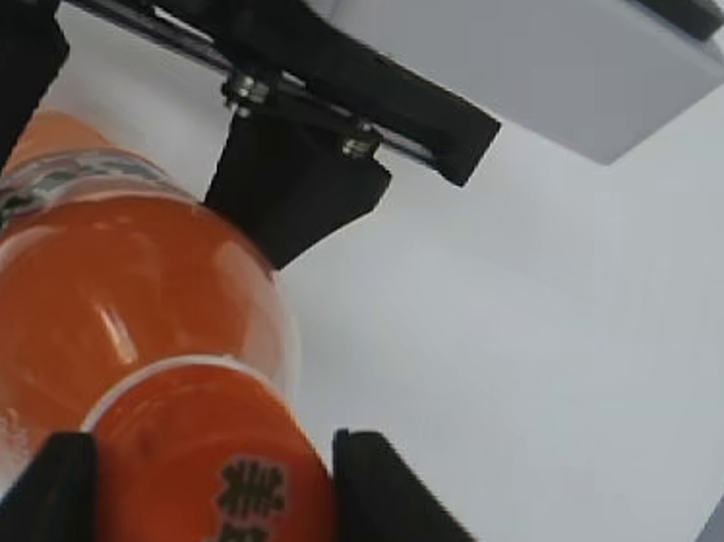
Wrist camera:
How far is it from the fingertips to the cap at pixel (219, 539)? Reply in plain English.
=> That's about 1.3 centimeters.
